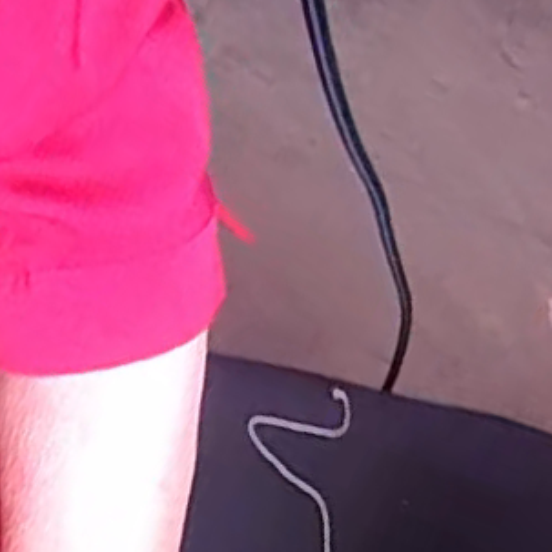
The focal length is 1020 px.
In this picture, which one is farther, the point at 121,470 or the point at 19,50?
the point at 121,470

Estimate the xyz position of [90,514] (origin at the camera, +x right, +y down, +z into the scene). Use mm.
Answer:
(-58, 75, 323)

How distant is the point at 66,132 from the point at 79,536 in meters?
0.13

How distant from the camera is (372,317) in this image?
1.39 metres

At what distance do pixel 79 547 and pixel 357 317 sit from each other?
109.9 centimetres

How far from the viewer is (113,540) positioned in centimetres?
32.8

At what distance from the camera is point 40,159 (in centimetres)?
29.0

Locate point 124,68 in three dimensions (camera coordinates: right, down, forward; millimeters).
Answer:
(-41, -57, 294)

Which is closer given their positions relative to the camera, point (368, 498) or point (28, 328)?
point (28, 328)

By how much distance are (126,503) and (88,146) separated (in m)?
0.11

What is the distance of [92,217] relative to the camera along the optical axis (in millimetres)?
301

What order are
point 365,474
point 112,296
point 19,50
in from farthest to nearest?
point 365,474
point 112,296
point 19,50

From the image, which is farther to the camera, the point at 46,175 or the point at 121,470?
the point at 121,470

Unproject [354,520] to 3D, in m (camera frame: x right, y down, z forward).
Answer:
(0.041, 0.127, 0.524)

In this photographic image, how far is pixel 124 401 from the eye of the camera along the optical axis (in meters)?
0.32

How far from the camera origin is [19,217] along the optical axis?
0.30 metres

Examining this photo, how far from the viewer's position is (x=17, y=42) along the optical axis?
0.27 metres

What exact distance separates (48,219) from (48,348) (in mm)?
49

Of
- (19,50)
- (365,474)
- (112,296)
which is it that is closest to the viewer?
(19,50)

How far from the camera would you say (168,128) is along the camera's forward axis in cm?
31.2

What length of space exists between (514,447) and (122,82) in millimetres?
327

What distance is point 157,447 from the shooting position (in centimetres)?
32.7

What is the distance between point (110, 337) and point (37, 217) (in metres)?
0.05
